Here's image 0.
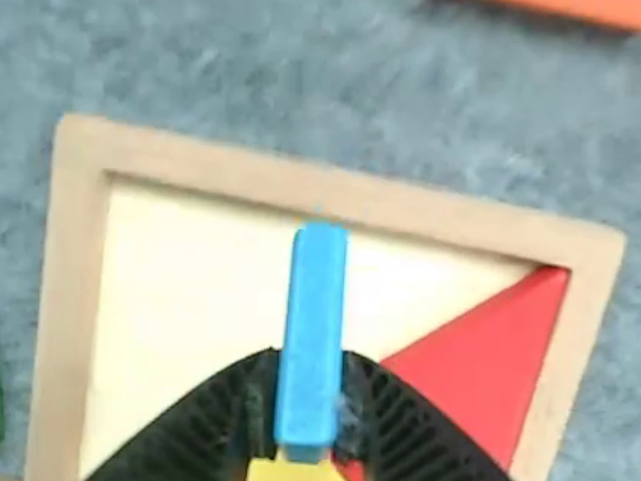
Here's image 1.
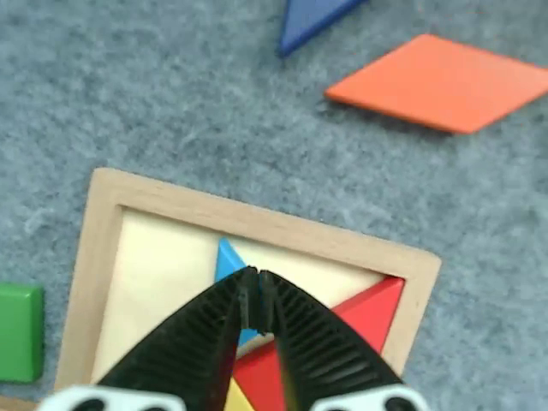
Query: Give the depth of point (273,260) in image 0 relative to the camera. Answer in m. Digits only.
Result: 0.155
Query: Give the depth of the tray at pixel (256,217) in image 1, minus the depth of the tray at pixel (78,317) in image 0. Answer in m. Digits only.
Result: -0.025
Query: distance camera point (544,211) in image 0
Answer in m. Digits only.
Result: 0.151
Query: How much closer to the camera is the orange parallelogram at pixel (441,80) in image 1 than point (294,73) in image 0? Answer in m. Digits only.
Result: 0.026
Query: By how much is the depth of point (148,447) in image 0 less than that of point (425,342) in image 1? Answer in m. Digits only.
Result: 0.051
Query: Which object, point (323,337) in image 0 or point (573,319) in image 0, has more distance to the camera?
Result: point (573,319) in image 0
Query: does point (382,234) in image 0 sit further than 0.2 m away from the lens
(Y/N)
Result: N.
